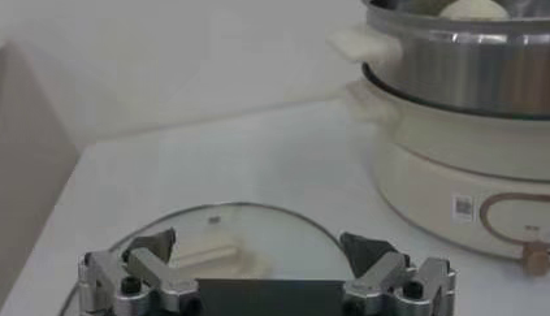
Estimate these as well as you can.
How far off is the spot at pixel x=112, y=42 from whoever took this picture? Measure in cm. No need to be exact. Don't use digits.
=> Sixty-four centimetres
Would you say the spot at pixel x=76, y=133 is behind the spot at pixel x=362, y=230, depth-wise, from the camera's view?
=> Yep
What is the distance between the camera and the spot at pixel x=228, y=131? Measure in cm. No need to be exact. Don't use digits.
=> Sixty-nine centimetres
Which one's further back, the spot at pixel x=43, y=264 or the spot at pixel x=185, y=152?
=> The spot at pixel x=185, y=152
